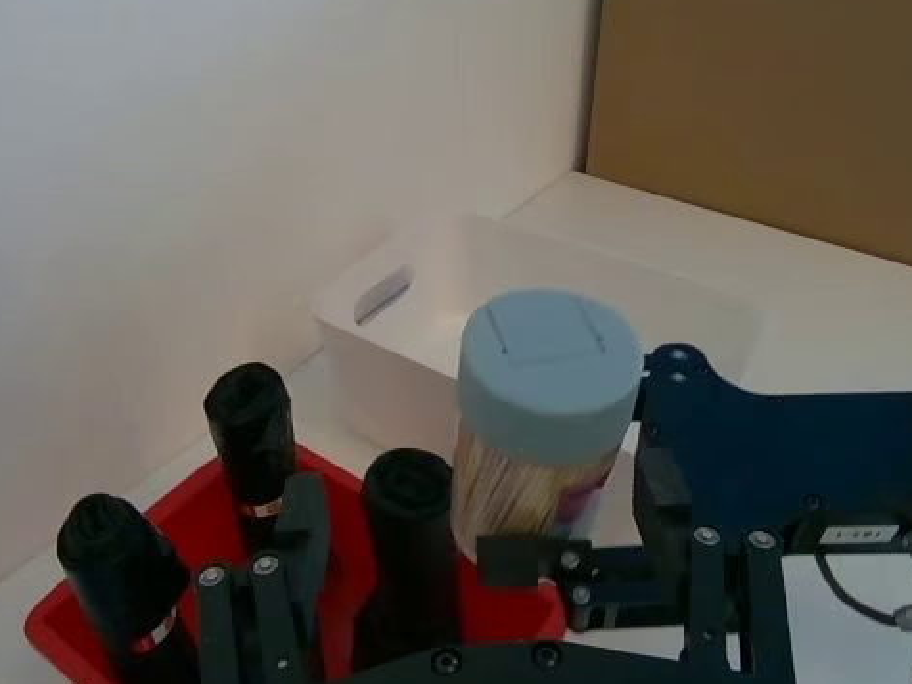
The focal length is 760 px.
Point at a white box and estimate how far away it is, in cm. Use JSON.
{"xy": [393, 315], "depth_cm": 66.1}
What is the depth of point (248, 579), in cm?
15.1
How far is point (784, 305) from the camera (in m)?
0.757
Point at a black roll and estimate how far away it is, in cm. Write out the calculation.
Position in the image: (248, 410)
Opposite edges: (223, 465), (294, 446)
Span in pixels = √((294 - 223)² + (465 - 446)²) = 73 px
Physical span ≈ 3.8 cm
Depth = focal length · physical span / span in pixels = 760 · 3.8 / 73 = 39.6 cm
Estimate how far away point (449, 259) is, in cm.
68.9
